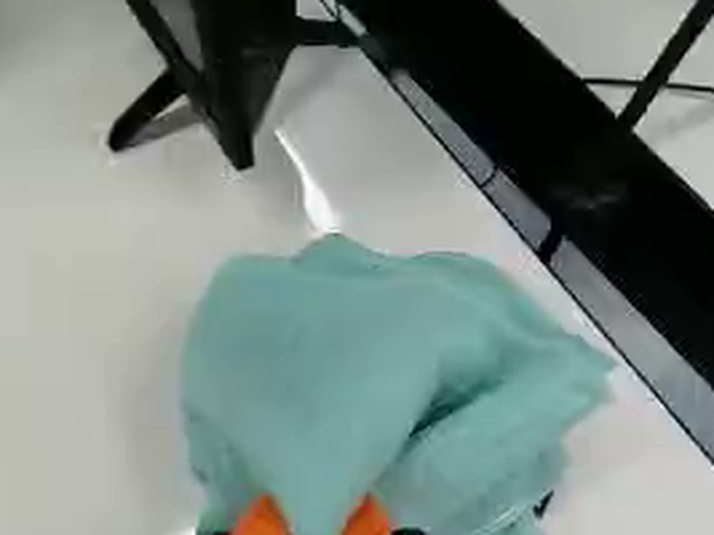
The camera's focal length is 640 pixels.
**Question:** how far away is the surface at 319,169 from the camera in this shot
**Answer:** 36 centimetres

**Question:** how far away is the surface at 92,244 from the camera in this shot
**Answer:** 33 centimetres

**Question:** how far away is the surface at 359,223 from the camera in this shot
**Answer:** 34 centimetres

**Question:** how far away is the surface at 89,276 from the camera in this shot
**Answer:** 32 centimetres

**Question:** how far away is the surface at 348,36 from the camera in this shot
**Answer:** 41 centimetres

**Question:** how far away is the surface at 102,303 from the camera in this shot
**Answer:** 31 centimetres

